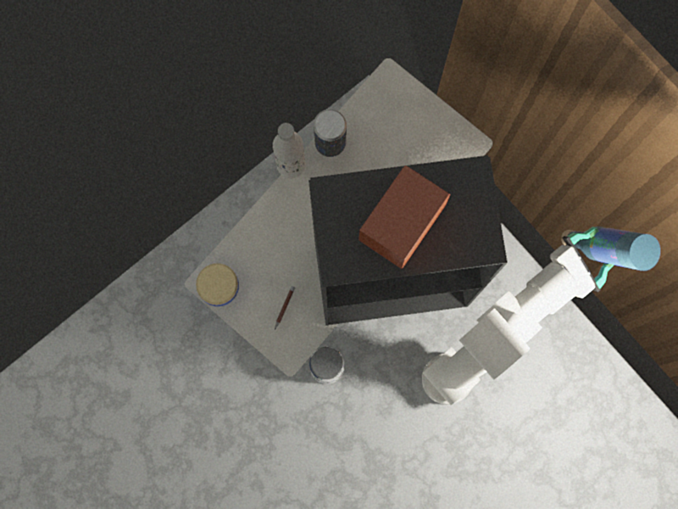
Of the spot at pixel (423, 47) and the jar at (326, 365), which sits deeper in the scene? the spot at pixel (423, 47)
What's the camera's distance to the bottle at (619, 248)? 1.72 meters
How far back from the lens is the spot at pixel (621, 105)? 2.01 meters
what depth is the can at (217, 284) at 2.08 meters
